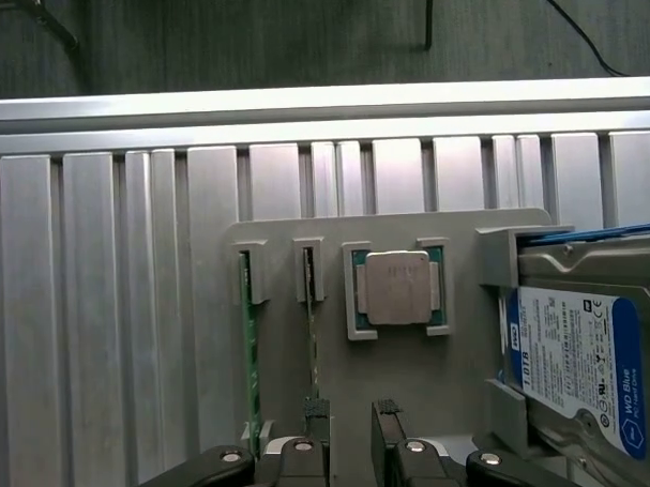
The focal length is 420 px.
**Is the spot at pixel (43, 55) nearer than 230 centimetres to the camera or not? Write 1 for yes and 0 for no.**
1

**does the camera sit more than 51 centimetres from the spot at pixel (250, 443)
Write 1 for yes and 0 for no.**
0

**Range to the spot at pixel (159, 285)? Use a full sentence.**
Looking through the camera, the spot at pixel (159, 285) is about 26.9 centimetres away.

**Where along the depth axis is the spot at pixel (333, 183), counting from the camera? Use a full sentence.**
The spot at pixel (333, 183) is at a depth of 27.4 centimetres.

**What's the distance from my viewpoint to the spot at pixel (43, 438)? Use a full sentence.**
In this image, the depth of the spot at pixel (43, 438) is roughly 26.2 centimetres.

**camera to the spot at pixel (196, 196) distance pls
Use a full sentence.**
Seen from the camera, the spot at pixel (196, 196) lies at a depth of 27.1 centimetres.

